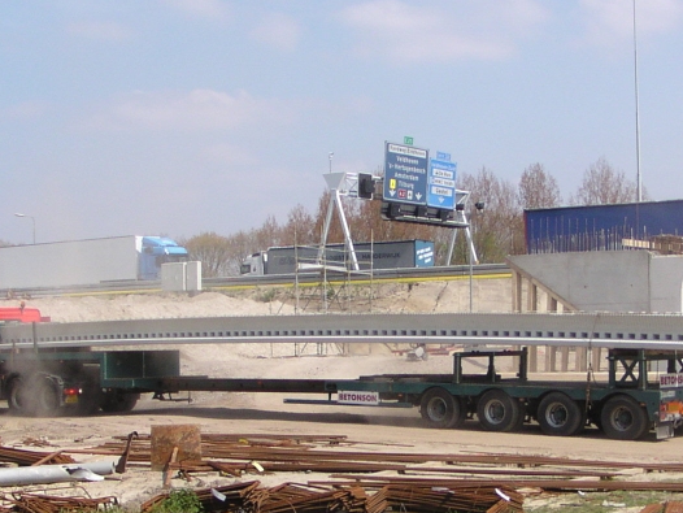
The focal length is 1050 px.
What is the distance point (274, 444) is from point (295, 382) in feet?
16.0

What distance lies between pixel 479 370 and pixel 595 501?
11.8 metres

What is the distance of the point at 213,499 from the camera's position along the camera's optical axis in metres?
12.0

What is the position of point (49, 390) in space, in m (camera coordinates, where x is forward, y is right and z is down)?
(24.91, -6.89, 3.17)

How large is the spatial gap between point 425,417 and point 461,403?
914mm

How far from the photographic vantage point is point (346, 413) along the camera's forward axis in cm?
2485

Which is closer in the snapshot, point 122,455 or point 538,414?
point 122,455

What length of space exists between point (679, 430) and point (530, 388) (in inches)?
113

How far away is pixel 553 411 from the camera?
19287mm

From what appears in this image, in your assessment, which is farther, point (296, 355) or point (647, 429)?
point (296, 355)

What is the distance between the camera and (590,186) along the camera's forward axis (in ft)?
210

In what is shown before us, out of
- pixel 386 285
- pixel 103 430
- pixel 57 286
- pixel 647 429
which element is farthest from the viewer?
pixel 57 286

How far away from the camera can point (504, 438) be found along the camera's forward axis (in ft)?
62.2

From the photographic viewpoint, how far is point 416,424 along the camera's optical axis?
2184cm

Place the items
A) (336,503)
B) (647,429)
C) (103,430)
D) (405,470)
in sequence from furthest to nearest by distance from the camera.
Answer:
(103,430) > (647,429) > (405,470) > (336,503)

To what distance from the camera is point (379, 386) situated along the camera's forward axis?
21540 mm

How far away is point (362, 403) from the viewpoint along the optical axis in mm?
21603

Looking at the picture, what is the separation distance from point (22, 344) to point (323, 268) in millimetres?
15055

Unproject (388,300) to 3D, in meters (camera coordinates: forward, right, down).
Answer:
(44.66, 2.01, 1.89)

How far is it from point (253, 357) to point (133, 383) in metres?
15.4

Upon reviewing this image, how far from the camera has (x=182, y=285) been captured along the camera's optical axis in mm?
48255

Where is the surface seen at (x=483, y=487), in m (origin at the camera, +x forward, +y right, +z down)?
(11.72, 1.60, 2.60)

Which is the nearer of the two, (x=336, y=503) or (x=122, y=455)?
(x=336, y=503)
